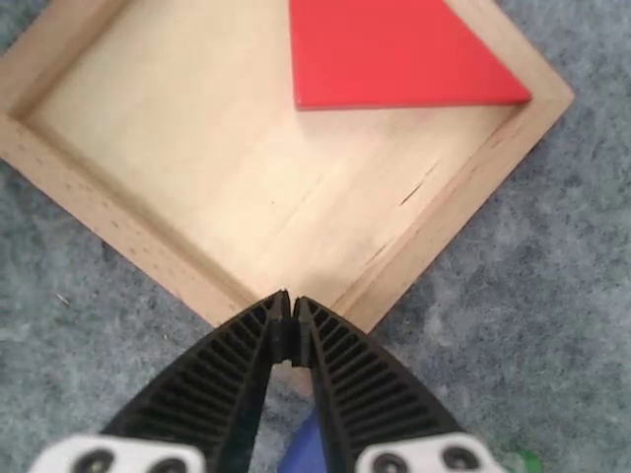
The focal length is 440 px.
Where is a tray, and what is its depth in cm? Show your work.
Location: (108, 222)
Edge pixels: (11, 165), (516, 165)
Apparent size = 516 − 11 = 505 px
Actual size ≈ 14.1 cm
Distance from the camera = focal length × actual size ÷ apparent size = 440 × 14.1 ÷ 505 = 12.3 cm
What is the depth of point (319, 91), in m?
0.123
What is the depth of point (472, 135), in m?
0.138
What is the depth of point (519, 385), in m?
0.152
